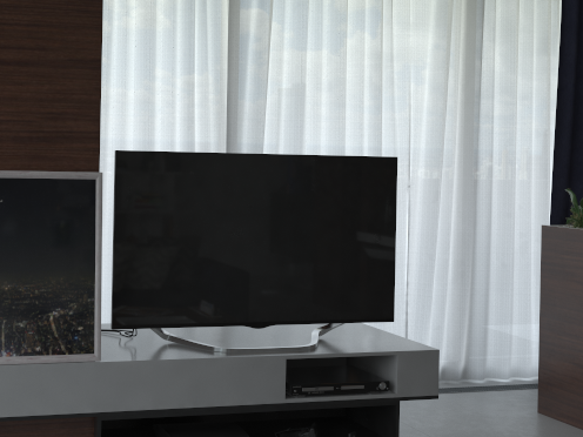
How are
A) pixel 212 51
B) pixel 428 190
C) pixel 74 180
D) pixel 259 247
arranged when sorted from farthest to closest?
pixel 428 190
pixel 212 51
pixel 259 247
pixel 74 180

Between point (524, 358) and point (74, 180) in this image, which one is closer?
point (74, 180)

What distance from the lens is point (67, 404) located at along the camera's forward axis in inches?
149

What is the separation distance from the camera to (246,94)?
566 centimetres

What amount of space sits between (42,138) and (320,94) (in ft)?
7.64

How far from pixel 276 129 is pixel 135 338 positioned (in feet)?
5.77

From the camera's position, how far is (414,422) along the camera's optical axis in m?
5.23

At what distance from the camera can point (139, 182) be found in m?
4.05

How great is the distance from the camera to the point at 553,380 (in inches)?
214

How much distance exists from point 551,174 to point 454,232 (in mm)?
730

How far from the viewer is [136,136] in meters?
5.44

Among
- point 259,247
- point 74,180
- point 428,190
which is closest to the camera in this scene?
point 74,180

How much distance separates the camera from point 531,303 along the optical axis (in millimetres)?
6416

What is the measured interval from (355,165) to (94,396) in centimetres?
145

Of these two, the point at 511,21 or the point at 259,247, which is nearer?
the point at 259,247

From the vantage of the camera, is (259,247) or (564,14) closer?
(259,247)

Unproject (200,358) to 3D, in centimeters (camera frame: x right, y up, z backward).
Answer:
(-35, -53, -398)

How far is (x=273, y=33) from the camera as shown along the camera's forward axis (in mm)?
5682

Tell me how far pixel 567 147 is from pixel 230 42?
7.07 ft

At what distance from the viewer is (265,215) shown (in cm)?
426

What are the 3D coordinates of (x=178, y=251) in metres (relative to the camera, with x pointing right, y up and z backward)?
(-0.45, -0.13, -4.13)

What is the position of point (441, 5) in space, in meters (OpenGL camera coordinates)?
(0.85, 1.23, -6.02)

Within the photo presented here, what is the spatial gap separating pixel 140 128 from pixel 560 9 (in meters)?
2.69
